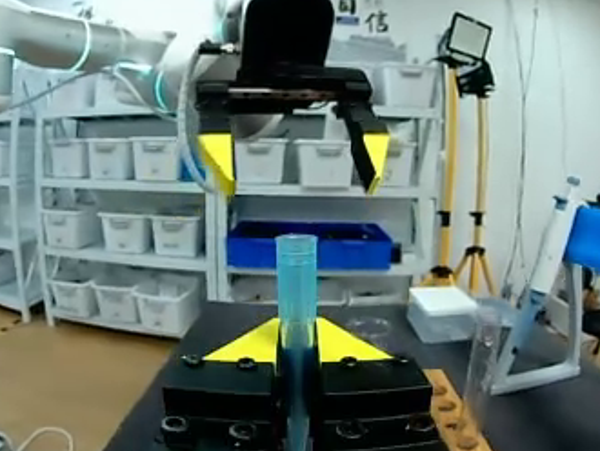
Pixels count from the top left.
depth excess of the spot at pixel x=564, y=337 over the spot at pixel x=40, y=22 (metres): 1.6
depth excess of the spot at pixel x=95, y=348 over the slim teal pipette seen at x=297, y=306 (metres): 1.8
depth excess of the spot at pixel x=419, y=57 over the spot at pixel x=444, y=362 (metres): 1.8
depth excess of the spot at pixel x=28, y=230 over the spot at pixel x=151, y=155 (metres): 0.4
